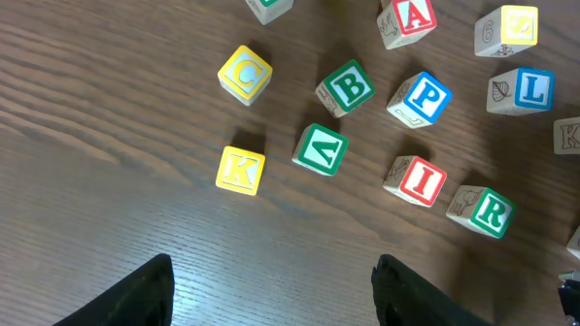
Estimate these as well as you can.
[request] If you guide a person sharing the camera's view toward the red-faced cube @ 415,180 by clock directions, with 12 straight ahead, is it closer to 3 o'clock or 9 o'clock?
[reply] 3 o'clock
[request] In image pixel coordinates, with x growing rightward, does the green-faced cube @ 322,146 have a larger x value than the red-faced cube @ 415,180?
[reply] no
